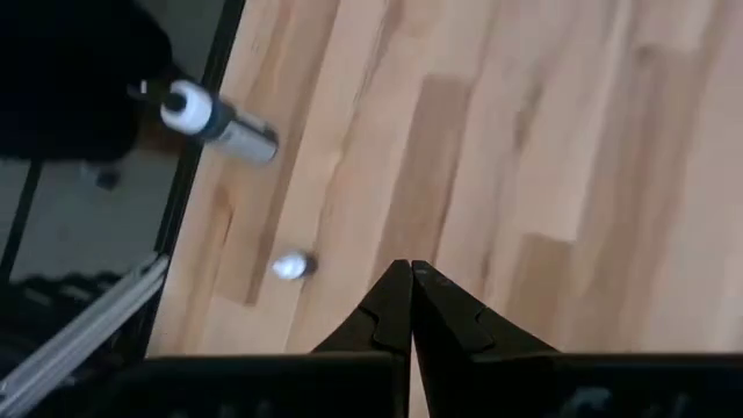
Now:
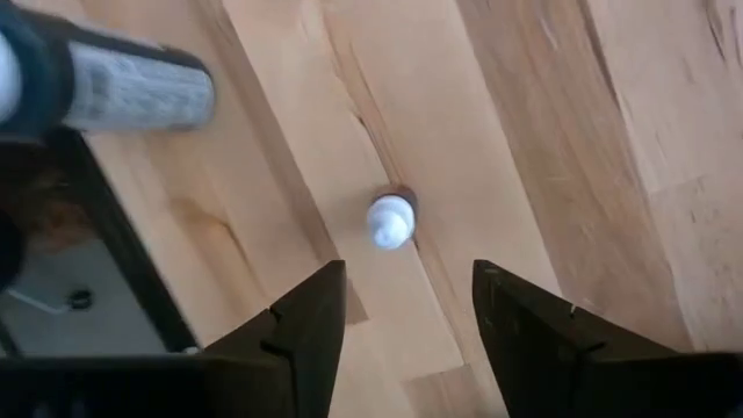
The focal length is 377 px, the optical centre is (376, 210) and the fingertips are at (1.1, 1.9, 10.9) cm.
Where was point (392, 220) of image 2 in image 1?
[290, 263]
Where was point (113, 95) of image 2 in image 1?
[230, 141]
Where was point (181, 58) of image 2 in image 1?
[269, 136]
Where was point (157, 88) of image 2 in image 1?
[248, 145]
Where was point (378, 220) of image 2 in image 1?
[284, 259]
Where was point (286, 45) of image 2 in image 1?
[316, 161]
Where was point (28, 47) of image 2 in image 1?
[216, 115]
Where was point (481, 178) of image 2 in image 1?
[350, 278]
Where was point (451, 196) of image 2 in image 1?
[332, 276]
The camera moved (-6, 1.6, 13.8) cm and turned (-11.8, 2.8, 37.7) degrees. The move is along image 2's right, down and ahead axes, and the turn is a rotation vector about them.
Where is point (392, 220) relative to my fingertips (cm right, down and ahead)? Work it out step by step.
Match in image 1: (290, 263)
Lens distortion: small
Corrected for the turn = (290, 263) rotated by (11.8, -2.8, -37.7) degrees = (299, 237)
Shift in x = 299 - 392 = -93 px
Pixels from centre = 299 - 376 = -77 px
Depth = (focal length * move right - pixels from centre * move ahead) / shift = (377 * (-6) - (-77) * 13.8) / (-93) = (-2262 - (-1062.6)) / (-93) = -1199.4 / (-93) = 12.9 cm
Right of the camera = (x - centre x) * depth / focal length = (392 - 376) * 12.9 / 377 = 0.5 cm
Down from the camera = (y - centre y) * depth / focal length = (220 - 210) * 12.9 / 377 = 0.3 cm
From the fingertips = (right, down, depth) - fingertips = (0.5, 0.3, 12.9) - (1.1, 1.9, 10.9) = (-0.6, -1.6, 2.0) cm
Between the fingers? no
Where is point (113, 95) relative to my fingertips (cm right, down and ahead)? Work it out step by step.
Match in image 1: (230, 141)
Lens distortion: small
Corrected for the turn = (230, 141) rotated by (11.8, -2.8, -37.7) degrees = (167, 179)
Shift in y = 179 - 95 = 84 px
Pixels from centre = 179 - 210 = -31 px
Depth = (focal length * move down - pixels from centre * move ahead) / shift = (377 * 1.6 - (-31) * 13.8) / 84 = (603.2 - (-427.8)) / 84 = 1031 / 84 = 12.3 cm
Right of the camera = (x - centre x) * depth / focal length = (113 - 376) * 12.3 / 377 = -8.6 cm
Down from the camera = (y - centre y) * depth / focal length = (95 - 210) * 12.3 / 377 = -3.8 cm
From the fingertips = (right, down, depth) - fingertips = (-8.6, -3.8, 12.3) - (1.1, 1.9, 10.9) = (-9.7, -5.7, 1.4) cm
Between the fingers? no
